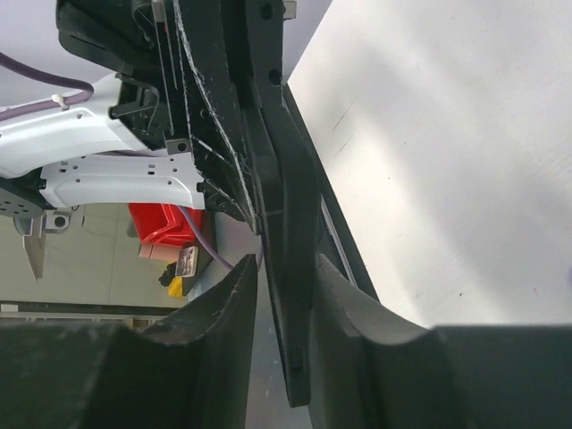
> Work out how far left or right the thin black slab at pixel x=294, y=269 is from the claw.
Right by 4 mm
